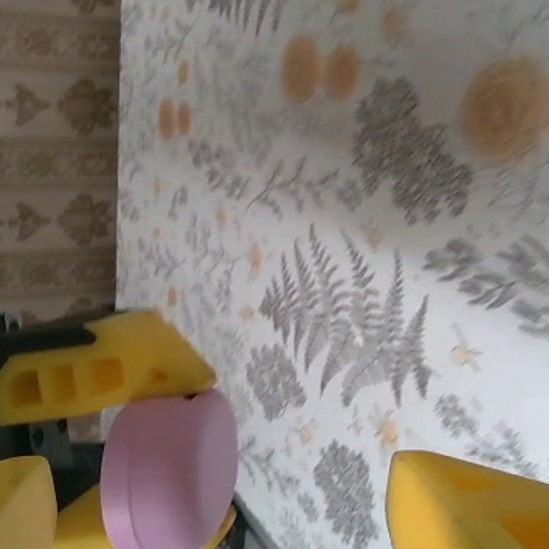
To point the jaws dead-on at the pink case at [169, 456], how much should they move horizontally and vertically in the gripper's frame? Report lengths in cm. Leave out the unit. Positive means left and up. 1.2, -4.2
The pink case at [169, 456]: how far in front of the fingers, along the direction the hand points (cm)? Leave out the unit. 4.9
